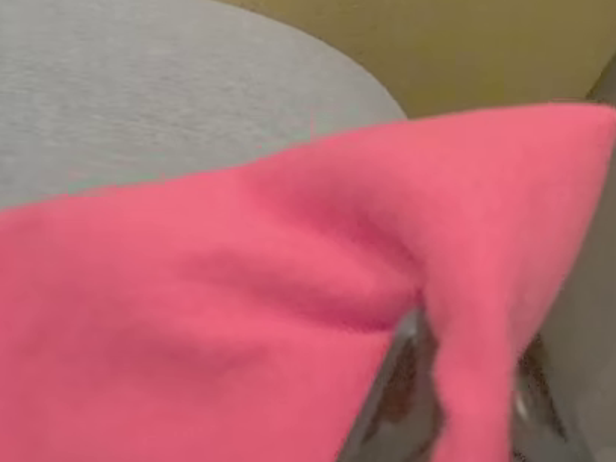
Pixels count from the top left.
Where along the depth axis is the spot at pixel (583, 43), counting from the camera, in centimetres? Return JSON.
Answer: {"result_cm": 50.8}
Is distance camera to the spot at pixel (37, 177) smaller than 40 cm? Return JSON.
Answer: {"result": true}
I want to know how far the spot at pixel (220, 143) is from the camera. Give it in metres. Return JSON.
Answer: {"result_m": 0.320}
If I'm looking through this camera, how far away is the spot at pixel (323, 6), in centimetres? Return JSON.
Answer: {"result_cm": 48.0}
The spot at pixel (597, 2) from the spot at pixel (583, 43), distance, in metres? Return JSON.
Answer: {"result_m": 0.034}
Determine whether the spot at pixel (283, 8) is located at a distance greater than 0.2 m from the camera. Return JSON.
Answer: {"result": true}
